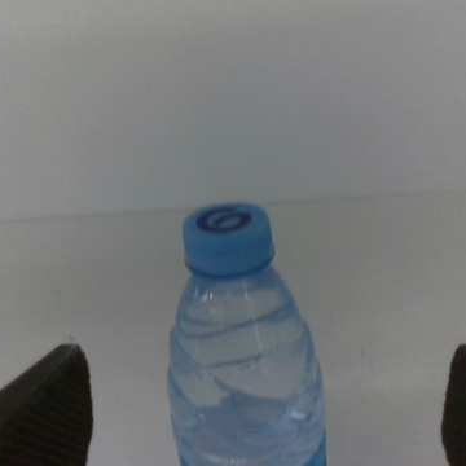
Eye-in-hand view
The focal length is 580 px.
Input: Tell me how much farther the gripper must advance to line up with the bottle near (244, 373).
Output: ~0.08 m
